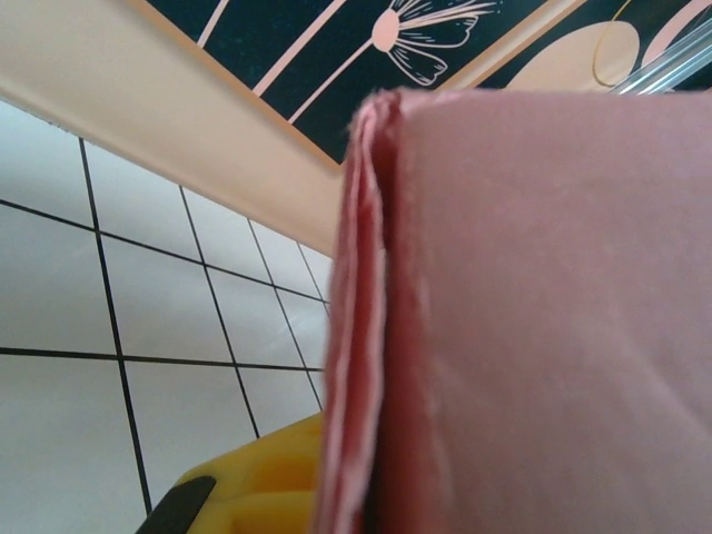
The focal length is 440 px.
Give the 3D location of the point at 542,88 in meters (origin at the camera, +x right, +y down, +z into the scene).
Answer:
(0.261, -0.251, 0.605)

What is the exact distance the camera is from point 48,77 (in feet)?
1.102

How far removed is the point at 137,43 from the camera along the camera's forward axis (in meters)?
0.346

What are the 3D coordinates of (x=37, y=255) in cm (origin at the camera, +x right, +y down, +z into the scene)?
(-18.9, -0.8, 25.9)

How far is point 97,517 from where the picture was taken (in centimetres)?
20.5

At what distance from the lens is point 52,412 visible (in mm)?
216

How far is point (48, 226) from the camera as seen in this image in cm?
27.7

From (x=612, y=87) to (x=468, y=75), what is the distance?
0.301 m

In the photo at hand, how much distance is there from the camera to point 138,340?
0.285m

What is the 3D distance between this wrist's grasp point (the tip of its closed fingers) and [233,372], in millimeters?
272

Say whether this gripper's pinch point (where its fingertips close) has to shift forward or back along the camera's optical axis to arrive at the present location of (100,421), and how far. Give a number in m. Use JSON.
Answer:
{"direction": "forward", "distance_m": 0.139}

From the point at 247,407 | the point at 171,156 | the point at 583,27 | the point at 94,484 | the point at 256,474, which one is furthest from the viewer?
the point at 583,27

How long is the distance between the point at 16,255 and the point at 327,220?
16.88 inches

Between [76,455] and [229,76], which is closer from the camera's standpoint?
[76,455]

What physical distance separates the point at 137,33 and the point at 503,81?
427 millimetres

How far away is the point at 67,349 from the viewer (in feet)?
0.790

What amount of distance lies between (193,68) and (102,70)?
0.231ft

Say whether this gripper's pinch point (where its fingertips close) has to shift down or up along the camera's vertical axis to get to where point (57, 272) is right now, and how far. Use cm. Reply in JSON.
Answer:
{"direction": "up", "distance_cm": 3.3}

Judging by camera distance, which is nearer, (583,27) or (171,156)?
(171,156)

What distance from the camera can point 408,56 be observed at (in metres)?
0.467

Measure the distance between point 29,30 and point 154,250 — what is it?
0.175m

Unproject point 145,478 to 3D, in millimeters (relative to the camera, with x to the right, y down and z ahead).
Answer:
(-113, 113, 235)

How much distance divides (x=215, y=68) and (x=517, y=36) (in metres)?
0.348

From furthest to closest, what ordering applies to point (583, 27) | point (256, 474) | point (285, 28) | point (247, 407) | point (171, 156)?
point (583, 27) > point (171, 156) > point (285, 28) > point (247, 407) > point (256, 474)

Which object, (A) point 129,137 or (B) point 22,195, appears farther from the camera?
(A) point 129,137

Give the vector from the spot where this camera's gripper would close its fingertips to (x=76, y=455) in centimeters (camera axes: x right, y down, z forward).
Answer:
(-13.7, 5.7, 11.9)

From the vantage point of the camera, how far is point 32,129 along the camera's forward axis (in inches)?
12.38
